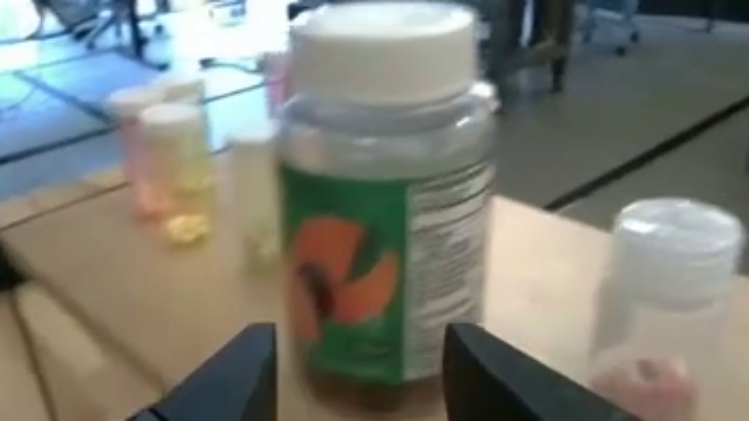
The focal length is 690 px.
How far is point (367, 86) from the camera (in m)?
0.168
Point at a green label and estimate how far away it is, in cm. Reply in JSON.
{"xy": [384, 237], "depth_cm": 17.9}
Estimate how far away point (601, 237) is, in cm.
30.7
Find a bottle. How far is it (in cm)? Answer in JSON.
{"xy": [388, 122], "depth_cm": 17.1}
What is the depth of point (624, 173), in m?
2.605
